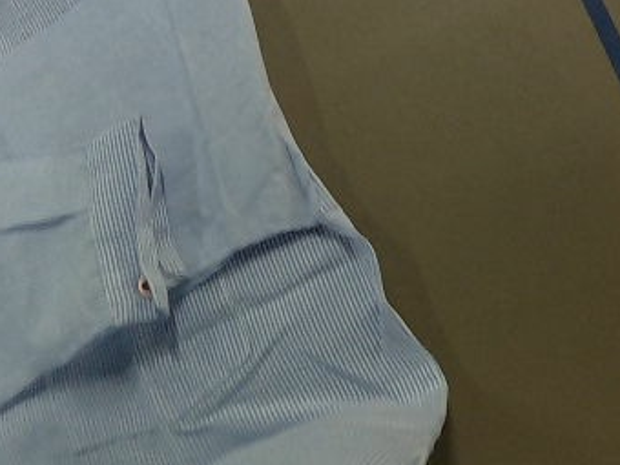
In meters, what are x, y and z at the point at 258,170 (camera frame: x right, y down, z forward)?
(-0.029, -0.035, 0.471)

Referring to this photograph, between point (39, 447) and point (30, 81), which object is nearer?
point (39, 447)

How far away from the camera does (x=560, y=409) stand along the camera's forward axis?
16.04 inches

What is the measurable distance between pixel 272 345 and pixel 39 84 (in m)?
0.221

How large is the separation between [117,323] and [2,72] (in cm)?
18.2

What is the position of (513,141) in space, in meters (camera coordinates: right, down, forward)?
(0.107, -0.048, 0.444)

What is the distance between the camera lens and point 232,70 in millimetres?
488

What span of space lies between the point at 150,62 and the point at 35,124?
0.262 feet

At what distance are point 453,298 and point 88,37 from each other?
0.273 meters

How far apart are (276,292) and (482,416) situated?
12.4 cm

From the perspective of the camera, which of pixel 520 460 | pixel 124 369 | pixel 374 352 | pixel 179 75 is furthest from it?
pixel 179 75

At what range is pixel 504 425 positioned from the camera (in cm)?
41.2

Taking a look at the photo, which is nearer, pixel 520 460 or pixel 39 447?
pixel 520 460

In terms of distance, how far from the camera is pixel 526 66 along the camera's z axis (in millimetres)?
452

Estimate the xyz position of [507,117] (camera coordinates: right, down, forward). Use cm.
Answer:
(10.5, -6.1, 44.8)

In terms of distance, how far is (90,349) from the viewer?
469 mm

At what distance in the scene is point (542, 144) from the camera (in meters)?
0.440

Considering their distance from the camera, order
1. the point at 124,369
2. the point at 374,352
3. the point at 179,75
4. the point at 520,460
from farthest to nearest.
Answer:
1. the point at 179,75
2. the point at 124,369
3. the point at 374,352
4. the point at 520,460

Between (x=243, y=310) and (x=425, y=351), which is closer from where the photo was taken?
(x=425, y=351)

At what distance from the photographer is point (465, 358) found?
0.423 meters

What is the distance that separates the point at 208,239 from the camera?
469 mm

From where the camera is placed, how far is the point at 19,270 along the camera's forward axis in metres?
0.491

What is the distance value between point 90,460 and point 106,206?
141 mm
